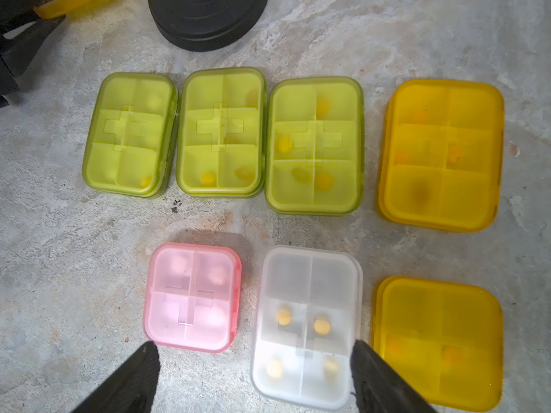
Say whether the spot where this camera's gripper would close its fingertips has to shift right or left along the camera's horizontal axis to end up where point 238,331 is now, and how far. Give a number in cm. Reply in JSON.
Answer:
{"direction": "left", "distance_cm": 2.0}

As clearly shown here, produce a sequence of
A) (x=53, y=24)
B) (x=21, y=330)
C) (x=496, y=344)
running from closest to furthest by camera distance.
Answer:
(x=496, y=344)
(x=21, y=330)
(x=53, y=24)

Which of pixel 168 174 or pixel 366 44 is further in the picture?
pixel 366 44

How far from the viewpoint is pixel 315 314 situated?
0.16m

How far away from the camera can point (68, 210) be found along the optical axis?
19.8 cm

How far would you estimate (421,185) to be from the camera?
173 millimetres

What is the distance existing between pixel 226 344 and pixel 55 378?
0.527 feet

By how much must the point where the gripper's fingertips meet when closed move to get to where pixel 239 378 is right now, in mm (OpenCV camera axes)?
(-19, 69, 80)

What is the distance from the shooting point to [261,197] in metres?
0.20

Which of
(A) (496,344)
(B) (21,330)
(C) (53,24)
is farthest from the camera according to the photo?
(C) (53,24)

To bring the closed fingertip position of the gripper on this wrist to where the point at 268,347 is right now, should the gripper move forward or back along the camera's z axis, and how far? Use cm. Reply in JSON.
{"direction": "forward", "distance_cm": 6.7}

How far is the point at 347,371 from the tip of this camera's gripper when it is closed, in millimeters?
97

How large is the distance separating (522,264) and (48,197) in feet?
1.30

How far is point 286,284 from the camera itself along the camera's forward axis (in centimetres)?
16.6

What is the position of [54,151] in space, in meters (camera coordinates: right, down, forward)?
(-0.219, -0.051, 0.209)

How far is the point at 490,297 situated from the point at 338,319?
0.313ft

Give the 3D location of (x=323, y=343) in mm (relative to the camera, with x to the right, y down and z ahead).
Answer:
(32, 88, 158)

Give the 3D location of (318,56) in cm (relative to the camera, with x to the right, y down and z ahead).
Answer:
(3.6, -12.3, 21.7)

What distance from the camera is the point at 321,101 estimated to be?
18.5 cm

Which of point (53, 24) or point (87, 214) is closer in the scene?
point (87, 214)

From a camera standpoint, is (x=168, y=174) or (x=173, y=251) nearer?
(x=173, y=251)

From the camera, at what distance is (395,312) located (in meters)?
0.16

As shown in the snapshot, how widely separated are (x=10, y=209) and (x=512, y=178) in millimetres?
434

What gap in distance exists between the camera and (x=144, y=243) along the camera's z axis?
191mm

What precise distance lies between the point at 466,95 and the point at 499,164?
0.163 feet

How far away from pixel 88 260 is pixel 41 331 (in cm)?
7.1

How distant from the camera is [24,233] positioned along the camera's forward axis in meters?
0.20
